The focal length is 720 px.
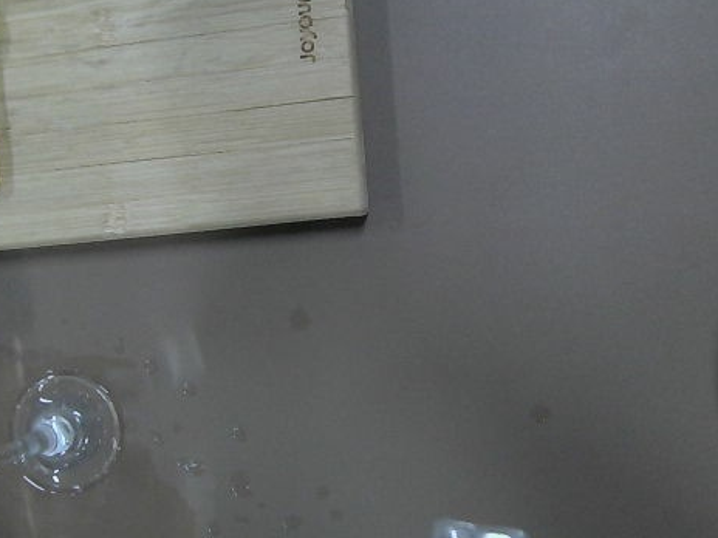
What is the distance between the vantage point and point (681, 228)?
0.369m

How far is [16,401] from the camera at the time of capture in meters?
0.447

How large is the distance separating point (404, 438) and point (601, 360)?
11.5 cm

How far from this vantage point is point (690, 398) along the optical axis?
1.208 ft

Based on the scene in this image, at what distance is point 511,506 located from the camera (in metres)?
0.388

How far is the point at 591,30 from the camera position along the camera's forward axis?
0.378m

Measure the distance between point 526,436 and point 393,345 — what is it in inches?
3.45

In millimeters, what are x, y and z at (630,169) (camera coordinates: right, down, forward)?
(145, -53, 374)

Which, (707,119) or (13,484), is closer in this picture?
(707,119)

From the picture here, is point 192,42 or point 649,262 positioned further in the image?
point 192,42

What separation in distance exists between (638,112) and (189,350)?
0.935 ft

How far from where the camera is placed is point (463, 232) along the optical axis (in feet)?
1.288

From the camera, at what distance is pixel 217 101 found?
0.403 metres

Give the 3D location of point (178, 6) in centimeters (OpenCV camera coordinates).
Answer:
(-10.2, -14.8, 40.8)

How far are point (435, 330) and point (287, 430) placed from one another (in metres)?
0.103

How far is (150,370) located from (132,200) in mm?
100

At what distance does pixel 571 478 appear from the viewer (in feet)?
1.250

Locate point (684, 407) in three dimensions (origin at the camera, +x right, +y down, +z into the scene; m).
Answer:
(0.171, 0.073, 0.369)

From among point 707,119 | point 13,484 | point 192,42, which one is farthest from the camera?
point 13,484

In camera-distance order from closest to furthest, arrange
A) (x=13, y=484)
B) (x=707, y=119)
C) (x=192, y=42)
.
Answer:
(x=707, y=119), (x=192, y=42), (x=13, y=484)

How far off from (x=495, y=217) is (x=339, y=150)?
93mm

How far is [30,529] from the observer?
1.460ft

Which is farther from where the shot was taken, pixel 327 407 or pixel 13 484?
pixel 13 484
